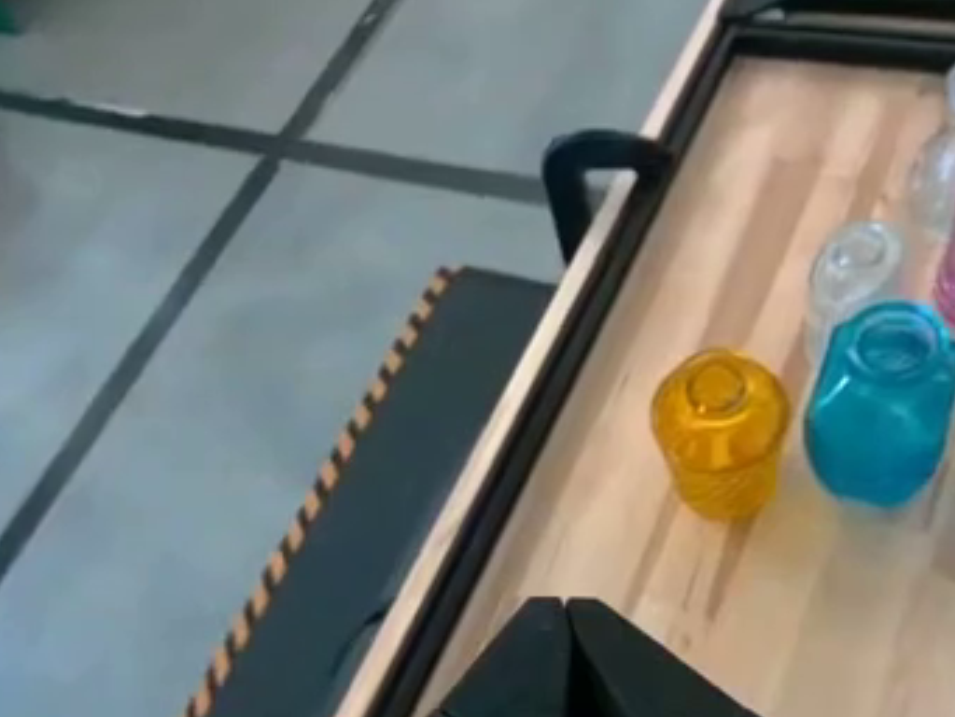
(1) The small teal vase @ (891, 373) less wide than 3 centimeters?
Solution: no
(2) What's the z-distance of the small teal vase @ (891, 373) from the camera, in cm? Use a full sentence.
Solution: Measured from the camera, the small teal vase @ (891, 373) is 42.2 centimeters away.
